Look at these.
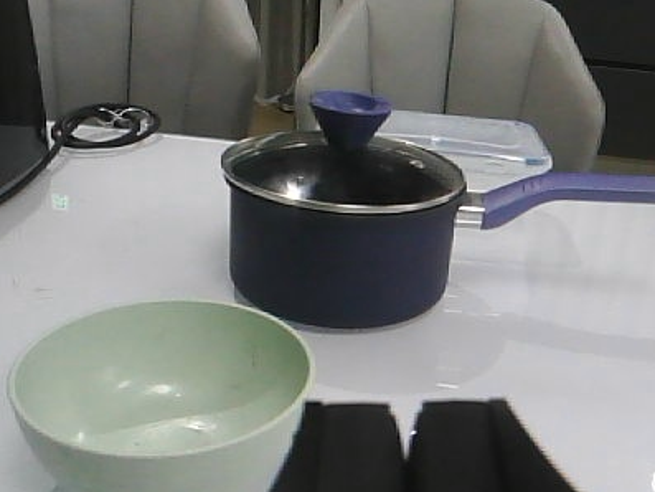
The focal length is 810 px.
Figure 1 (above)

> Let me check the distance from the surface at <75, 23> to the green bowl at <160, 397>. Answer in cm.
119.1 centimeters
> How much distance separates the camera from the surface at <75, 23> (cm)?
149.9 centimeters
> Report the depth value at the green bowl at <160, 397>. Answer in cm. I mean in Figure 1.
46.9 centimeters
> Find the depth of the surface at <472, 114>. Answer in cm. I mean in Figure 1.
140.1 centimeters
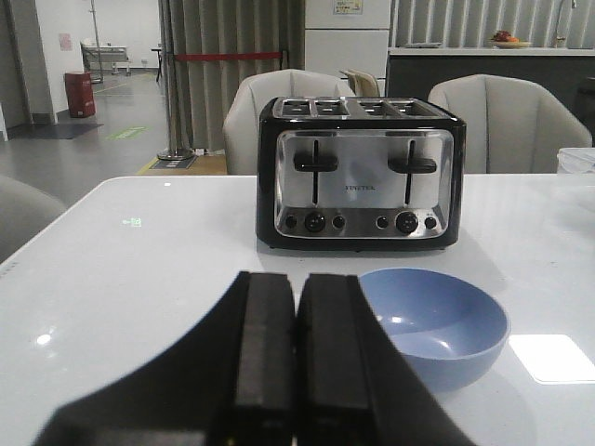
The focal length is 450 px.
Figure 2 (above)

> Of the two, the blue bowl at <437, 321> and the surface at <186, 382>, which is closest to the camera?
The surface at <186, 382>
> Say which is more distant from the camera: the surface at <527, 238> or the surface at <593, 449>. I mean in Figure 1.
The surface at <527, 238>
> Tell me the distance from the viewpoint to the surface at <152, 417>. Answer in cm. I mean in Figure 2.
6.2 centimeters
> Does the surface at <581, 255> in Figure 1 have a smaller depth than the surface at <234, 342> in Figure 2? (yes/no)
No
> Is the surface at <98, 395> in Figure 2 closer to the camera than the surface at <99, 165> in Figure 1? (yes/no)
Yes
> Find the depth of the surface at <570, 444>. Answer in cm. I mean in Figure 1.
44.3 centimeters
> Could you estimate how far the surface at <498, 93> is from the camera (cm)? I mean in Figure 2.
146.2 centimeters
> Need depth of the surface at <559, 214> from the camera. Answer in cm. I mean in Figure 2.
75.0 centimeters
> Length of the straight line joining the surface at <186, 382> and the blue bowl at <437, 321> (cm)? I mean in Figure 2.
39.5 centimeters
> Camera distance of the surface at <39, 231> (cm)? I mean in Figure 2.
68.5 centimeters
